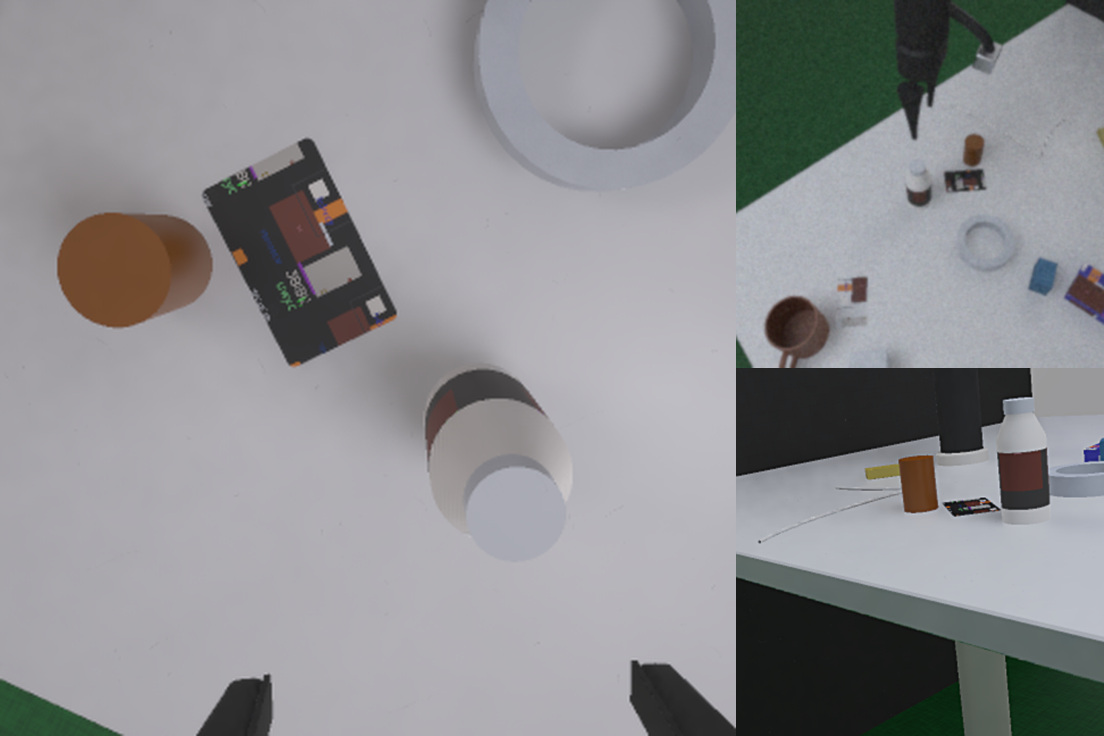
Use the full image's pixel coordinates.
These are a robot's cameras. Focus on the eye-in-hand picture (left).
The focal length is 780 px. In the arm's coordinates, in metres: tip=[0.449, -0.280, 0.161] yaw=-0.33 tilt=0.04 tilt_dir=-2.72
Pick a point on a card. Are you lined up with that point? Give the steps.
Card: pixel (299, 252)
Going straight down, the gripper lands at: (430, 472)
Error right in the picture ≈ -0.054 m
Error up in the picture ≈ 0.074 m
Picture right, in the arm's axes = (cos(yaw), sin(yaw)) = (cos(-0.33), sin(-0.33)) = (0.946, -0.324)
Picture up, in the arm's axes = (-sin(yaw), cos(yaw)) = (0.324, 0.946)
Move = error right × picture right + error up × picture up = -0.054 × (0.946, -0.324) + 0.074 × (0.324, 0.946) = (-0.027, 0.087) m
New position = tip + move = (0.449, -0.280) + (-0.027, 0.087) = (0.422, -0.193) m
Distance to move = √((-0.027)² + 0.087²) = 0.091 m
Lined up (within 0.02 m)? 0.091 ≥ 0.02, so no
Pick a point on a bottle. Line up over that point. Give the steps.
Bottle: pixel (498, 463)
Going straight down, the gripper lands at: (430, 472)
Error right in the picture ≈ 0.019 m
Error up in the picture ≈ 0.012 m
Picture right, in the arm's axes = (cos(yaw), sin(yaw)) = (cos(-0.33), sin(-0.33)) = (0.946, -0.324)
Picture up, in the arm's axes = (-sin(yaw), cos(yaw)) = (0.324, 0.946)
Move = error right × picture right + error up × picture up = 0.019 × (0.946, -0.324) + 0.012 × (0.324, 0.946) = (0.022, 0.005) m
New position = tip + move = (0.449, -0.280) + (0.022, 0.005) = (0.471, -0.275) m
Distance to move = √(0.022² + 0.005²) = 0.023 m
Lined up to begin with (within 0.02 m)? 0.023 ≥ 0.02, so no
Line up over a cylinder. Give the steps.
Cylinder: pixel (132, 266)
Going straight down, the gripper lands at: (430, 472)
Error right in the picture ≈ -0.106 m
Error up in the picture ≈ 0.072 m
Picture right, in the arm's axes = (cos(yaw), sin(yaw)) = (cos(-0.33), sin(-0.33)) = (0.946, -0.324)
Picture up, in the arm's axes = (-sin(yaw), cos(yaw)) = (0.324, 0.946)
Move = error right × picture right + error up × picture up = -0.106 × (0.946, -0.324) + 0.072 × (0.324, 0.946) = (-0.077, 0.102) m
New position = tip + move = (0.449, -0.280) + (-0.077, 0.102) = (0.372, -0.178) m
Distance to move = √((-0.077)² + 0.102²) = 0.128 m
Lined up to begin with (within 0.02 m)? 0.128 ≥ 0.02, so no
